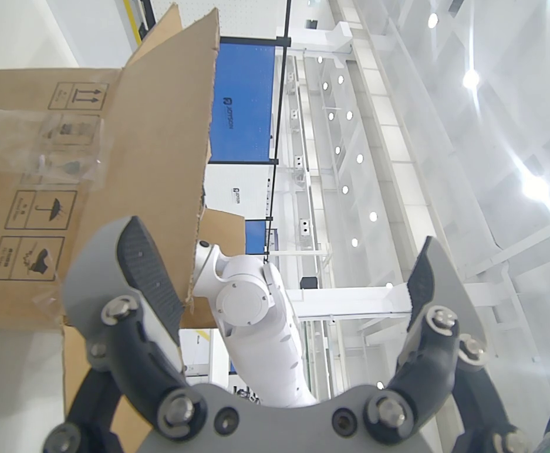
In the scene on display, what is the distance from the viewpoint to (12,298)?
204mm

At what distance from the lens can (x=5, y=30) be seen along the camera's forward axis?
1.003ft

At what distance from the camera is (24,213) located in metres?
0.230

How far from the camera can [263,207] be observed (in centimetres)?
431.2

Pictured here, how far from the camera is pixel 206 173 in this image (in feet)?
11.824

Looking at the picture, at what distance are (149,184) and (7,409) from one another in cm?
35.4

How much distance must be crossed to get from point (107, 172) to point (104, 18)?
2.023m

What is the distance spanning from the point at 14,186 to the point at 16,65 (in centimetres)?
20.5

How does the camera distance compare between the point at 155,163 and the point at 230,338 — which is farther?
the point at 230,338

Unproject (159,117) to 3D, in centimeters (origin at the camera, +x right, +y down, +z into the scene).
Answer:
(-9.2, -8.7, 22.3)

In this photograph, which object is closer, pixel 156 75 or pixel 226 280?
pixel 156 75

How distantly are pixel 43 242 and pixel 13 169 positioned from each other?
80 mm

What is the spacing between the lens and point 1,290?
0.205m

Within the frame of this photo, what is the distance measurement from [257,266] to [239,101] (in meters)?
2.628

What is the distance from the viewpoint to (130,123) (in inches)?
9.35

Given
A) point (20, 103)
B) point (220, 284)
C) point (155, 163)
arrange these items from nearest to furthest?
point (155, 163)
point (20, 103)
point (220, 284)

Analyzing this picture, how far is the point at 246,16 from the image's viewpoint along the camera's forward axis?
205.6 cm

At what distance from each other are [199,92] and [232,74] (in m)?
2.581

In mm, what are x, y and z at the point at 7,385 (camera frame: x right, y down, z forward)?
(-318, 189, 321)

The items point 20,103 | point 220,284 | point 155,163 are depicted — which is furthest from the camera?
point 220,284

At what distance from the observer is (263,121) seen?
292.0cm

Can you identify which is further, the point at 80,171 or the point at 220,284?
the point at 220,284

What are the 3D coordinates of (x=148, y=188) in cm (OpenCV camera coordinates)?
(-9.2, -2.8, 20.7)
